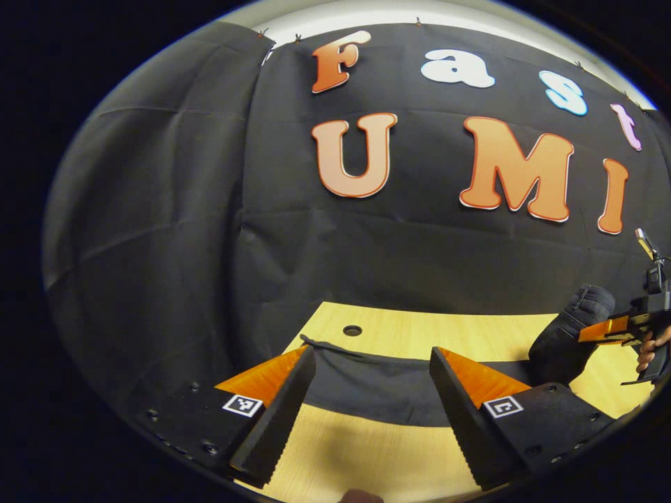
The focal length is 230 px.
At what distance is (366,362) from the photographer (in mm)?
457

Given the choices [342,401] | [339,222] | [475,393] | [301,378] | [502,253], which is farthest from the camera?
[339,222]

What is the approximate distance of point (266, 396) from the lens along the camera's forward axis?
0.081 m

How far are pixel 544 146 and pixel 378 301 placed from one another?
747mm

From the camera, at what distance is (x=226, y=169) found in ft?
2.246

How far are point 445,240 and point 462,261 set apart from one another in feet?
0.278

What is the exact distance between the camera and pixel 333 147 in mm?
629

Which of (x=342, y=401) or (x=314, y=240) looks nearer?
(x=342, y=401)

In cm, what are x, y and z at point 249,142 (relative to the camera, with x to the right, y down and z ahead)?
(-34.4, -46.1, 70.9)

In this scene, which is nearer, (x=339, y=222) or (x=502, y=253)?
(x=502, y=253)

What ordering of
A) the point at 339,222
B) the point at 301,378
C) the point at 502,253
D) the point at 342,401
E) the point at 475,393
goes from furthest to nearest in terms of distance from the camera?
the point at 339,222, the point at 502,253, the point at 342,401, the point at 301,378, the point at 475,393

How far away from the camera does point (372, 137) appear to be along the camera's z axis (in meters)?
0.558

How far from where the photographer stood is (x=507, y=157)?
0.400 metres

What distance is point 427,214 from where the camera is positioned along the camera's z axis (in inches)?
21.88

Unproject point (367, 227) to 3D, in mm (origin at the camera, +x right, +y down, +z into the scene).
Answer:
(92, -81, 647)

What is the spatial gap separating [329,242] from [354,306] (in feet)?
0.839

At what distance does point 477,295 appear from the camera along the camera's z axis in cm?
55.3

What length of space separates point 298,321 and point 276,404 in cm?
80.5

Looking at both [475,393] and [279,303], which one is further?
[279,303]

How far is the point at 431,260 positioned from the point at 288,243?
1.592ft

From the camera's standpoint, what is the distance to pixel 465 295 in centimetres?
56.8

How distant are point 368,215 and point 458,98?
480 millimetres

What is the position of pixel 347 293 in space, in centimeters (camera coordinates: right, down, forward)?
(3.7, 16.0, 74.7)
